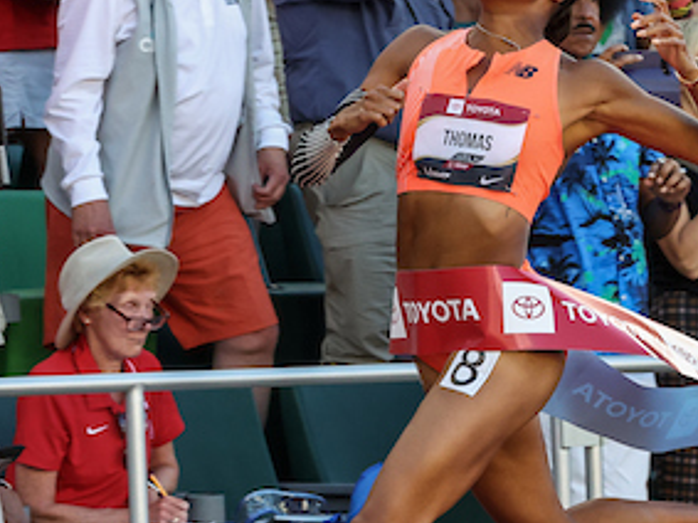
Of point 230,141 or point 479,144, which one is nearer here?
point 479,144

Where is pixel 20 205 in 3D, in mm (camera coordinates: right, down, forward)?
(-1223, -207, 17070)

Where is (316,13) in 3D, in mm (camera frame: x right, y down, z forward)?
(-114, -880, 16244)

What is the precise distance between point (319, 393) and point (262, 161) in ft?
3.06

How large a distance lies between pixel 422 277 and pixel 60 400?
4.00 meters

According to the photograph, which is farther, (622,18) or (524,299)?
(622,18)

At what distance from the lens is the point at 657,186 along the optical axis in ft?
46.3

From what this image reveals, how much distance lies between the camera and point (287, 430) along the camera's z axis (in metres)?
15.7

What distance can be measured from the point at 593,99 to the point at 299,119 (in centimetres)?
615

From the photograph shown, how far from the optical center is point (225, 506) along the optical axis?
50.2ft

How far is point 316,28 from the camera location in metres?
16.2

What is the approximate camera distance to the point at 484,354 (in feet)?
32.6

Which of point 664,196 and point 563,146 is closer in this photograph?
point 563,146

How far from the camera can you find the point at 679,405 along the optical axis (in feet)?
40.4

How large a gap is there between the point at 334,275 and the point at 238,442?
0.85 meters

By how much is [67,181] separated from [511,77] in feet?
16.2

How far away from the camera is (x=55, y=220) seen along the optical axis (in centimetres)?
1555

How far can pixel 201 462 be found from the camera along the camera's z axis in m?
15.2

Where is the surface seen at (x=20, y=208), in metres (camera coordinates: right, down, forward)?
(-1.22, -0.20, 17.07)

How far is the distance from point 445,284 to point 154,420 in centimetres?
426

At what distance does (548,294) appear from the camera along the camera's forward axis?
10118mm
